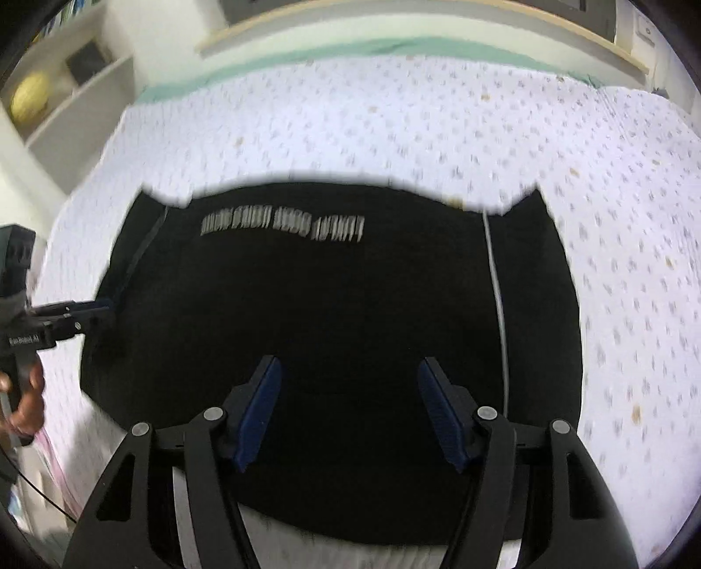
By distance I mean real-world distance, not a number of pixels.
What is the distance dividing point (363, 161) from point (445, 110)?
0.194m

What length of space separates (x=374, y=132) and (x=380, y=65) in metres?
0.272

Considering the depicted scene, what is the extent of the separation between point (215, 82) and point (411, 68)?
1.985ft

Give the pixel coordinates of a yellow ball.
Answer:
(29, 101)

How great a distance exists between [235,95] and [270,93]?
0.135 metres

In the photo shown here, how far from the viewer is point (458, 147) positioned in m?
0.321

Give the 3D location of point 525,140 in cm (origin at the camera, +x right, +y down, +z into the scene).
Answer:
(27.0, -23.5, 30.0)

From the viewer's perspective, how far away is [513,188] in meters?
0.277

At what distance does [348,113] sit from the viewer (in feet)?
1.311

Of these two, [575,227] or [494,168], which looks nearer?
[575,227]

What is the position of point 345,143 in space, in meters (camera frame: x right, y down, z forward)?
(-0.006, -0.227, 0.366)

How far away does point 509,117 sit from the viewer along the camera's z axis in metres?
0.326

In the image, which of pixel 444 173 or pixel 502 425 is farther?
pixel 444 173

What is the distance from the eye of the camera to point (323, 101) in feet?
1.420

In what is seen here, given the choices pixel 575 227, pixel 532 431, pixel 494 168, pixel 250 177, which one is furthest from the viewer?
pixel 250 177

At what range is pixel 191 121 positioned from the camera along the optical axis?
52.9 centimetres

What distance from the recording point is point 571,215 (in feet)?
0.794

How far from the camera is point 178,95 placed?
606 mm
